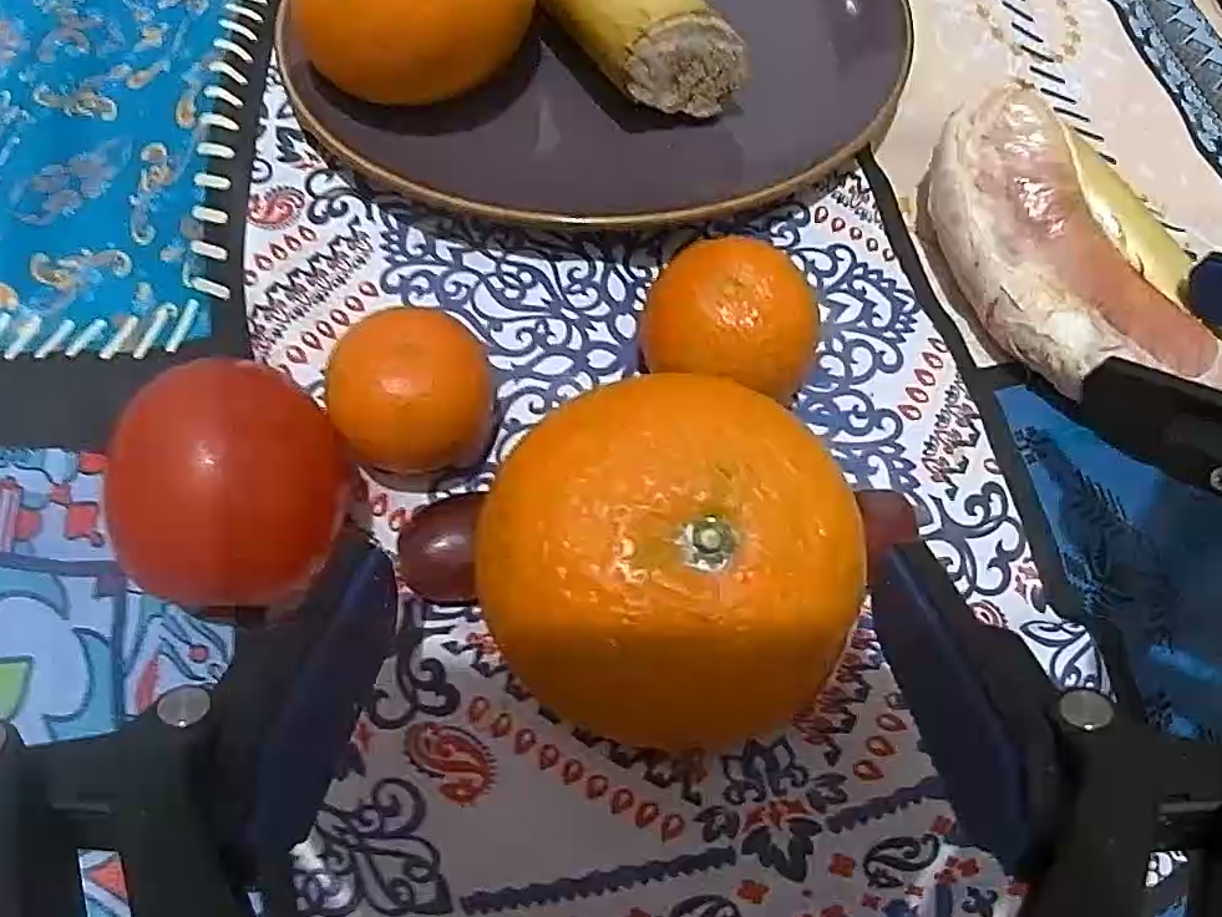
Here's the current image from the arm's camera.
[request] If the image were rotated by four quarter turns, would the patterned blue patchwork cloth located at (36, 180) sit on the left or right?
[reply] left
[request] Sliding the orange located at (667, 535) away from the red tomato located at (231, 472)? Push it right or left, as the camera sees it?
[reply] right
